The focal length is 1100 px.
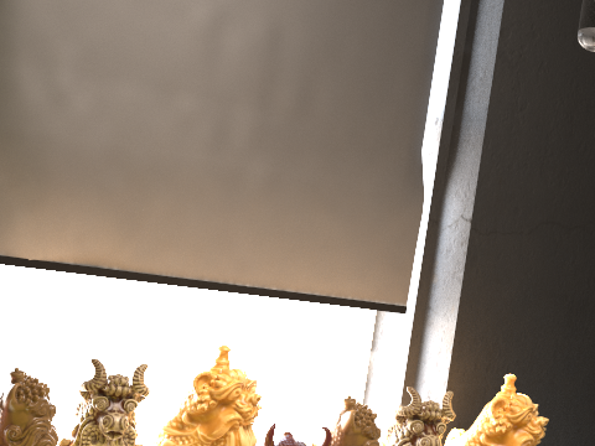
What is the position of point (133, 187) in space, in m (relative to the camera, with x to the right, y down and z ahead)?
(-0.57, -0.12, 3.76)

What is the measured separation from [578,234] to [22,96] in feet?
7.24

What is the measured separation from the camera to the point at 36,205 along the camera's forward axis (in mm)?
3602

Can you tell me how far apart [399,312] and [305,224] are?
54 cm

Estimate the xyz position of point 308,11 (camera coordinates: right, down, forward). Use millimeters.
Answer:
(37, -777, 4035)

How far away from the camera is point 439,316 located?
424 centimetres

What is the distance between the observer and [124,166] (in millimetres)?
3741

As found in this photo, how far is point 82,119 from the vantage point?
3663mm

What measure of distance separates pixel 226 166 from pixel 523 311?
1.30m

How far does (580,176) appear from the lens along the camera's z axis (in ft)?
14.3

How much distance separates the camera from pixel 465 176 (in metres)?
4.21

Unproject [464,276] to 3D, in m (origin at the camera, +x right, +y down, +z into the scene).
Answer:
(0.62, 0.20, 4.14)

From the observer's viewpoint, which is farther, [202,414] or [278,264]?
[278,264]

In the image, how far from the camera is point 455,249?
420 cm

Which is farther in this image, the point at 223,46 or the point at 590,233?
the point at 590,233

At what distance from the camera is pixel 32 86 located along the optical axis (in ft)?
11.7

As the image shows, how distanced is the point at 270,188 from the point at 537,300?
115 centimetres

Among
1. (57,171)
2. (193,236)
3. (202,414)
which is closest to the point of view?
(202,414)

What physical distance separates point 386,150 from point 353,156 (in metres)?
0.14

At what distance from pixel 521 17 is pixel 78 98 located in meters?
1.70

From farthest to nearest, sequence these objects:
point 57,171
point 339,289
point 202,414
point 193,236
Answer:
point 339,289
point 193,236
point 57,171
point 202,414

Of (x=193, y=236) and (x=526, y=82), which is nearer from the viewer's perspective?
(x=193, y=236)

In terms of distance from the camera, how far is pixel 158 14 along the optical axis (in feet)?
12.4
